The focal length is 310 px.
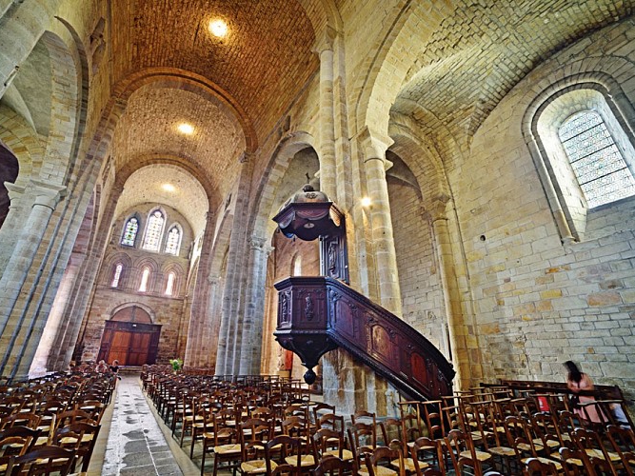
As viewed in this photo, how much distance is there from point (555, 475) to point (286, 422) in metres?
1.98

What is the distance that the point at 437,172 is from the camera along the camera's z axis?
8.91m

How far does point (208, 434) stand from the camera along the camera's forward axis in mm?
3082

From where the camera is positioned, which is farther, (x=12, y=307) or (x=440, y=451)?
(x=12, y=307)

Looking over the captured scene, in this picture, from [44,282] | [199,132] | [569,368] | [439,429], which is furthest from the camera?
[199,132]

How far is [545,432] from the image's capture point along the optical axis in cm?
356

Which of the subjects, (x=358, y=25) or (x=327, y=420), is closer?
(x=327, y=420)

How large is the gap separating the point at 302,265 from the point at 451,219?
25.4 ft

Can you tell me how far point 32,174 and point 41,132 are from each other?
1.09 m

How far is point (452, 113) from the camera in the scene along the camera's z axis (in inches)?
335

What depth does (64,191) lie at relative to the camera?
7.08m

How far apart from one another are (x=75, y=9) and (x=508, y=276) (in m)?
10.3

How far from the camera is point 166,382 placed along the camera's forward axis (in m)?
6.36

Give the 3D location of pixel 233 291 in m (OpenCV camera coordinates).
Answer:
(-2.74, 1.75, 9.95)

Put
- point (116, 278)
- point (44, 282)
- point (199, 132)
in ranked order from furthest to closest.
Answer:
point (116, 278)
point (199, 132)
point (44, 282)

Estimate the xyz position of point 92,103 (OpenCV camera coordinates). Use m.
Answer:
(-5.78, -3.46, 7.77)

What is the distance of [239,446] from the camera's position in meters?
2.84

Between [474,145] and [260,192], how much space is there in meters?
6.77

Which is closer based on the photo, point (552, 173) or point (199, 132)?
point (552, 173)

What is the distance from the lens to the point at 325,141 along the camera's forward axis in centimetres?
631

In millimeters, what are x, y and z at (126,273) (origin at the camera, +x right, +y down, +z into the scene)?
(-12333, 2293, 19502)

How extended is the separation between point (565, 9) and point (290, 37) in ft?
22.0

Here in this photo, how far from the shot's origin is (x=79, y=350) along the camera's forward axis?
1691 centimetres
